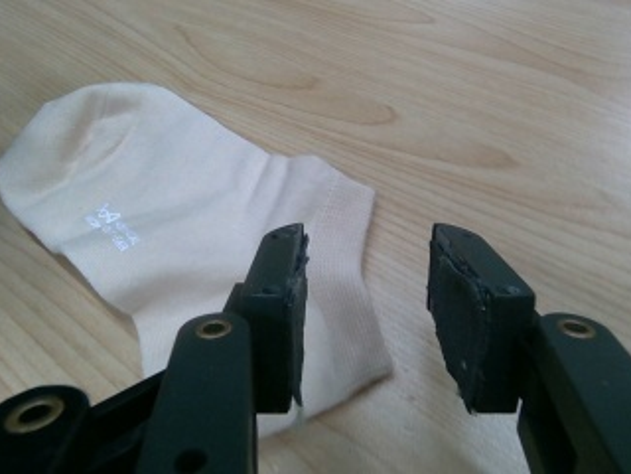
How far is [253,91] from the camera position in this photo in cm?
19.8

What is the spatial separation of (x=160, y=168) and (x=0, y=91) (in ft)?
0.41

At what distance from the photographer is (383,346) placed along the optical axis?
129 mm

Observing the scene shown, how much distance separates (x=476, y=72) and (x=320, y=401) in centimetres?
14.7

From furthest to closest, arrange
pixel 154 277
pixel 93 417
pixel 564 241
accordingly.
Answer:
pixel 154 277
pixel 564 241
pixel 93 417

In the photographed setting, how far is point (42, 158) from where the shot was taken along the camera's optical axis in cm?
18.9

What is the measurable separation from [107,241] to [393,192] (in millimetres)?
110

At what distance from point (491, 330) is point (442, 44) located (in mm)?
165

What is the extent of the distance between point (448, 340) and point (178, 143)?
0.480ft

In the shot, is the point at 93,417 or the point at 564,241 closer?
the point at 93,417

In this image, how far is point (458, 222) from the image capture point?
146mm

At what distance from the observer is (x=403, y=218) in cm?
15.0

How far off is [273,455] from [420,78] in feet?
0.51

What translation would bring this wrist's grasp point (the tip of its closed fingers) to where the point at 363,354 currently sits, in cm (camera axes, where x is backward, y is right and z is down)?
(-1.7, 0.1, 2.9)

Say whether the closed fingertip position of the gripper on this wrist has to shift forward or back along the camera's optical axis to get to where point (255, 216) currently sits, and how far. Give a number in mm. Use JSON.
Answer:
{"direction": "forward", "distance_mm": 49}

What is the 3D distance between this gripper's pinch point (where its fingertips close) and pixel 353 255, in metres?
0.03

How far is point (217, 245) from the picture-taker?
158 millimetres

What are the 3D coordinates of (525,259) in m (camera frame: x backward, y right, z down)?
(-0.134, 0.067, 0.007)

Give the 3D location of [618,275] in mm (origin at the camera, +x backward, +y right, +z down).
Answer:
(-127, 93, 12)

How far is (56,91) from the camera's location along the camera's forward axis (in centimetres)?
22.3

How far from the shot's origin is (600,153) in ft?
0.49

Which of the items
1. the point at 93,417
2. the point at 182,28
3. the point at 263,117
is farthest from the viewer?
the point at 182,28

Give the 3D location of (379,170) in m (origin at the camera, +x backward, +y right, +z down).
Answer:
(-0.162, 0.024, -0.025)

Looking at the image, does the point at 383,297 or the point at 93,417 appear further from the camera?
the point at 383,297

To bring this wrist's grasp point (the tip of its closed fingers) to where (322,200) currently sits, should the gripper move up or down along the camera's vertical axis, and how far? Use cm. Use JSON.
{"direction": "up", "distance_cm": 2.0}

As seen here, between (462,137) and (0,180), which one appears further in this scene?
(0,180)

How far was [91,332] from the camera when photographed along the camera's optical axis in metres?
0.15
